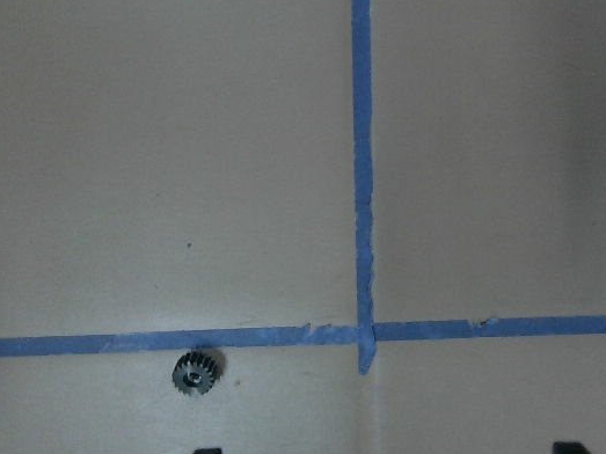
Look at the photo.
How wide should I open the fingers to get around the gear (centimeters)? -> about 2.7 cm
